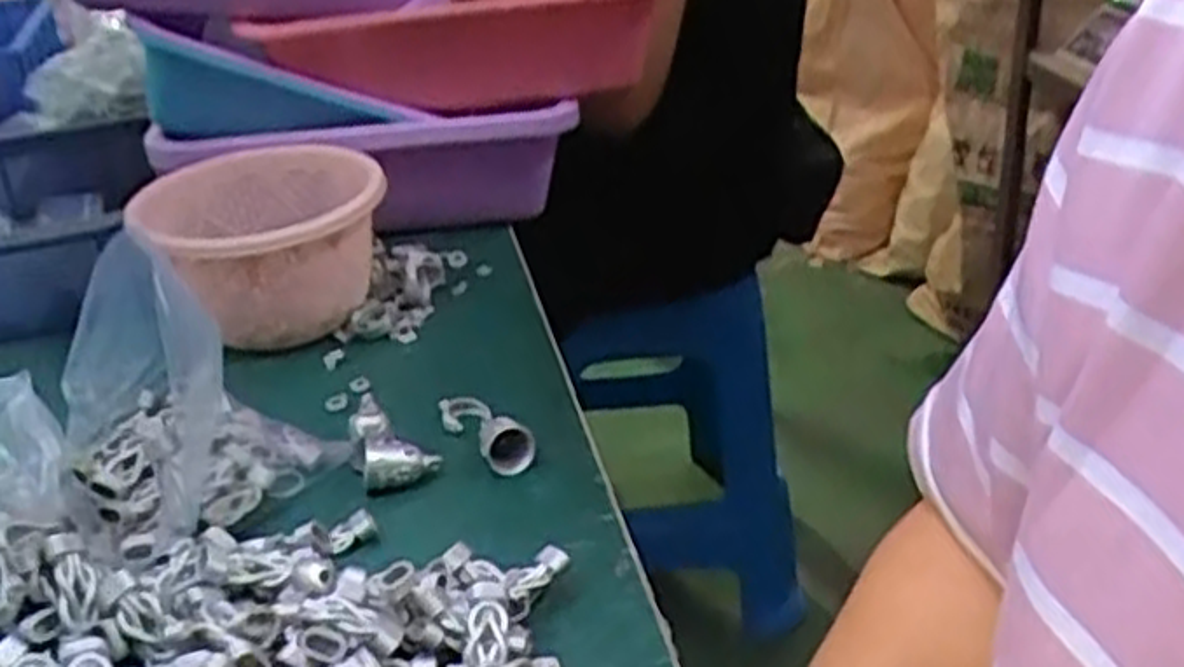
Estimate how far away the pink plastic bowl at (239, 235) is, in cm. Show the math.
Edges: (124, 221), (372, 221)
Real span ≈ 14.1 cm
Span in pixels = 372 - 124 = 248 px
Focal length ≈ 1120 px
Distance from the camera = focal length * real span / span in pixels = 1120 * 14.1 / 248 = 63.7 cm
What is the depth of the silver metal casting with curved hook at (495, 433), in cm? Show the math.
Edges: (444, 398), (526, 470)
Real span ≈ 5.6 cm
Span in pixels = sqrt((526 - 444)^2 + (470 - 398)^2) = 109 px
Distance from the camera = focal length * real span / span in pixels = 1120 * 5.6 / 109 = 57.5 cm
